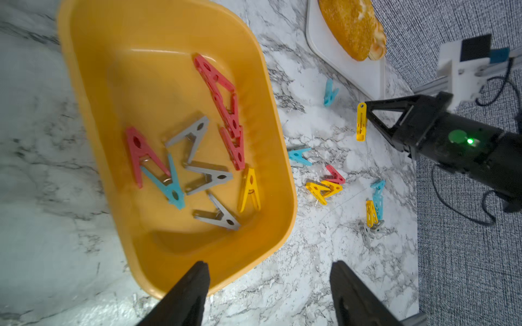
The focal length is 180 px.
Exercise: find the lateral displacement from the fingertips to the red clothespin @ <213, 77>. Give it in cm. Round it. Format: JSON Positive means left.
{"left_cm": 6}
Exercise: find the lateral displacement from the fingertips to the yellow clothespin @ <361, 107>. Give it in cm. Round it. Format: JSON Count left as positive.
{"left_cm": -15}
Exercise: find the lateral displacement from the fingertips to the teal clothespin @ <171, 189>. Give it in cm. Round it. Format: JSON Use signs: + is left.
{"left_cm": 10}
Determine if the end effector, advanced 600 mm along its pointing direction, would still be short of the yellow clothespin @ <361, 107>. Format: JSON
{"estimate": false}
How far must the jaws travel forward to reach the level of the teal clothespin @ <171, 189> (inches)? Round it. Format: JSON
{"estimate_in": 4}
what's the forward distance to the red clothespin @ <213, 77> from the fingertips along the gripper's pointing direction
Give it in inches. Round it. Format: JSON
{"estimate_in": 7}
